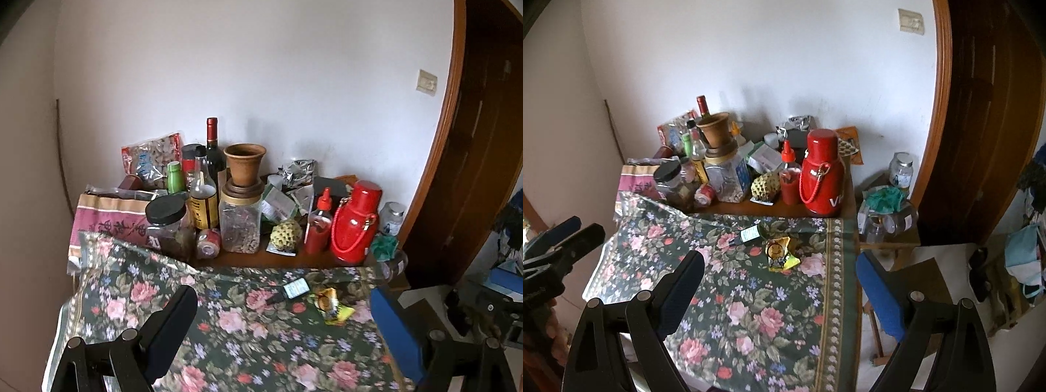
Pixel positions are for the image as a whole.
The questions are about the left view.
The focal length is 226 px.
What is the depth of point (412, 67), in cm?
50.8
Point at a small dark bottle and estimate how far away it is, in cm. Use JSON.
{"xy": [292, 290], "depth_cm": 40.3}
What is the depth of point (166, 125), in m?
0.582
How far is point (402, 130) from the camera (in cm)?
65.7
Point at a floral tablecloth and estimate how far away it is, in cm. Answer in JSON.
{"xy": [247, 356], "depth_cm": 32.6}
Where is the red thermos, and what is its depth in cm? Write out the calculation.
Location: (354, 224)
Edges: (335, 213), (376, 231)
Apparent size = sqrt((376 - 335)^2 + (231 - 213)^2) = 45 px
Physical size ≈ 9.8 cm
Depth = focal length * physical size / apparent size = 226 * 9.8 / 45 = 49.2 cm
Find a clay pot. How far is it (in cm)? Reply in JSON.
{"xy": [245, 166], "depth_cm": 40.9}
